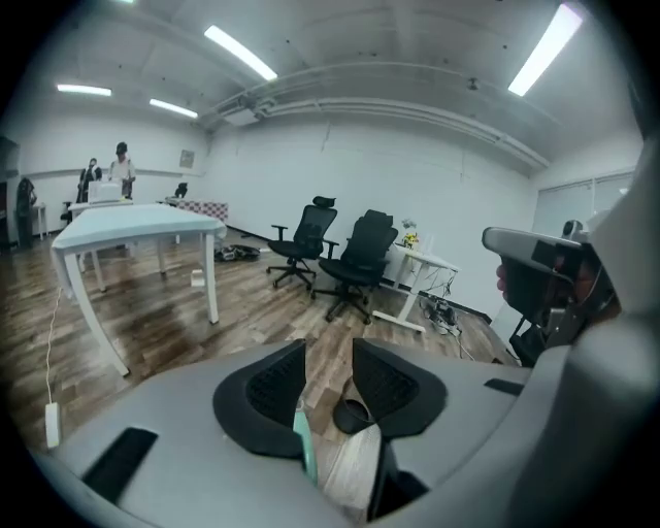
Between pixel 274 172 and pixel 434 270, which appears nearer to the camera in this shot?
pixel 434 270

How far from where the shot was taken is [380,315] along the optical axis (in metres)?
1.520

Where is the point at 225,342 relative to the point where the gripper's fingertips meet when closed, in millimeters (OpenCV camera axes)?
(-705, 468, 741)

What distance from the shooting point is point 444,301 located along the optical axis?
74.87 inches

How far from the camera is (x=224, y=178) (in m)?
3.553

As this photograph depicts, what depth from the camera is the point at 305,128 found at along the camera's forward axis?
2.566m

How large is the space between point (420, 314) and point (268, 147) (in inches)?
170.28

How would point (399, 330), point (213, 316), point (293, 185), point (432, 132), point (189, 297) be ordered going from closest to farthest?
point (213, 316), point (189, 297), point (399, 330), point (432, 132), point (293, 185)

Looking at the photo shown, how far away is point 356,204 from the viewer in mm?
2560

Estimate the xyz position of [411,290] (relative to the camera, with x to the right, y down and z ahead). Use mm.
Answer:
(758, 246, 1356)

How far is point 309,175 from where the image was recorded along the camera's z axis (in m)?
2.740

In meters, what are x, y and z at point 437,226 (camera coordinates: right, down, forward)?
(1.689, -0.600, 2.155)

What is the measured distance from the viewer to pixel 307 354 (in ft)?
3.170

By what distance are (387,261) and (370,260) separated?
366 mm

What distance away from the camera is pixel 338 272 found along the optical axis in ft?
4.291

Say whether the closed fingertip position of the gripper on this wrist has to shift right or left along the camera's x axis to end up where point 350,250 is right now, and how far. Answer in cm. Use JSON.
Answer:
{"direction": "right", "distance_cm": 20.9}

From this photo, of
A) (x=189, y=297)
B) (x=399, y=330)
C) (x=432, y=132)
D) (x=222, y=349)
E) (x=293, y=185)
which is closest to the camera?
(x=222, y=349)

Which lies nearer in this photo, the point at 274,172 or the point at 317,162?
the point at 317,162

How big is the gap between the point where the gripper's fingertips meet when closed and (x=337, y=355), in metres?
1.077

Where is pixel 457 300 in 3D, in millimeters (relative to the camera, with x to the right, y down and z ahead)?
(2203, 638, 2250)

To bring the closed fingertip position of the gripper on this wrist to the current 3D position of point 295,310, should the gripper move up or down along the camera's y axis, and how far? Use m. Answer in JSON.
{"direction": "down", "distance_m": 0.377}

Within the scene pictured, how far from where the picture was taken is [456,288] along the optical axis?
2.219m

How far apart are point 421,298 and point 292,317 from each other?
206.2 cm

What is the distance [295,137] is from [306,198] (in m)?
1.400

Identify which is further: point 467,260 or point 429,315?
point 467,260

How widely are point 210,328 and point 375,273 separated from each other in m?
1.462

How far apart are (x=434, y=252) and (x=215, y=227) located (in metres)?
2.775
